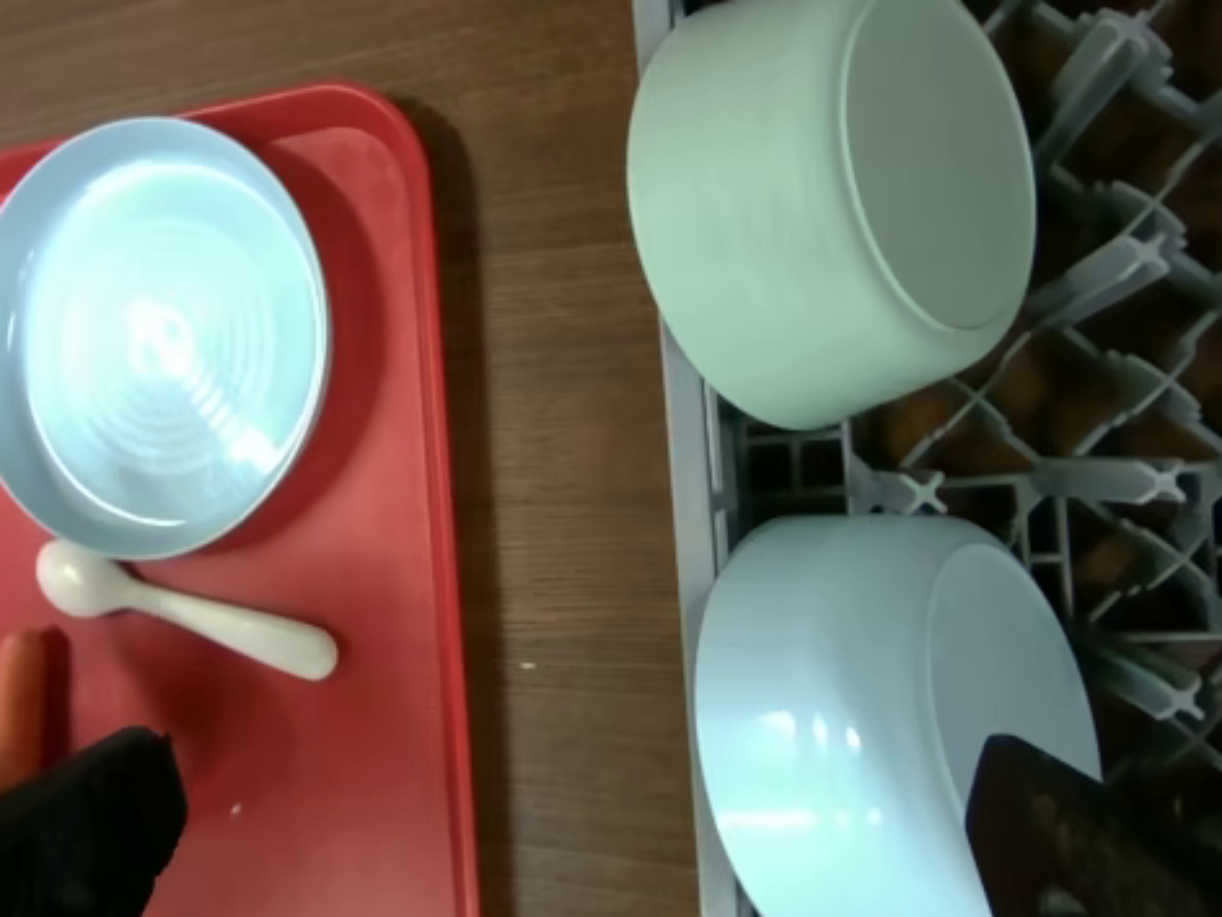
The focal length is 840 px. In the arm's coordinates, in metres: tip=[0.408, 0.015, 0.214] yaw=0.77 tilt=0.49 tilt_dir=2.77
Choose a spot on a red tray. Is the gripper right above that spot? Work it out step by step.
Red tray: pixel (330, 845)
Going straight down, the gripper lands at: (673, 610)
Error right in the image ~ -0.152 m
Error up in the image ~ -0.120 m
Image right, in the arm's axes = (cos(yaw), sin(yaw)) = (cos(0.77), sin(0.77)) = (0.718, 0.696)
Image up, in the arm's axes = (-sin(yaw), cos(yaw)) = (-0.696, 0.718)
Move = error right * image right + error up * image up = -0.152 * (0.718, 0.696) + (-0.120) * (-0.696, 0.718) = (-0.026, -0.192) m
New position = tip + move = (0.408, 0.015) + (-0.026, -0.192) = (0.382, -0.177) m
Distance to move = sqrt((-0.026)**2 + (-0.192)**2) = 0.194 m
Lined up (within 0.02 m)? 0.194 >= 0.02, so no
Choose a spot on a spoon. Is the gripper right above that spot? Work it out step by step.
Spoon: pixel (89, 586)
Going straight down, the gripper lands at: (673, 610)
Error right in the image ~ -0.266 m
Error up in the image ~ -0.015 m, ignoring height (the point only appears above the landing spot because of the viewpoint)
Image right, in the arm's axes = (cos(yaw), sin(yaw)) = (cos(0.77), sin(0.77)) = (0.718, 0.696)
Image up, in the arm's axes = (-sin(yaw), cos(yaw)) = (-0.696, 0.718)
Move = error right * image right + error up * image up = -0.266 * (0.718, 0.696) + (-0.015) * (-0.696, 0.718) = (-0.181, -0.196) m
New position = tip + move = (0.408, 0.015) + (-0.181, -0.196) = (0.227, -0.181) m
Distance to move = sqrt((-0.181)**2 + (-0.196)**2) = 0.267 m
Lined up (within 0.02 m)? 0.267 >= 0.02, so no
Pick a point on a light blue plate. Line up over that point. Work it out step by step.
Light blue plate: pixel (146, 299)
Going straight down, the gripper lands at: (673, 610)
Error right in the image ~ -0.241 m
Error up in the image ~ 0.112 m
Image right, in the arm's axes = (cos(yaw), sin(yaw)) = (cos(0.77), sin(0.77)) = (0.718, 0.696)
Image up, in the arm's axes = (-sin(yaw), cos(yaw)) = (-0.696, 0.718)
Move = error right * image right + error up * image up = -0.241 * (0.718, 0.696) + 0.112 * (-0.696, 0.718) = (-0.251, -0.087) m
New position = tip + move = (0.408, 0.015) + (-0.251, -0.087) = (0.157, -0.072) m
Distance to move = sqrt((-0.251)**2 + (-0.087)**2) = 0.266 m
Lined up to begin with (within 0.02 m)? 0.266 >= 0.02, so no
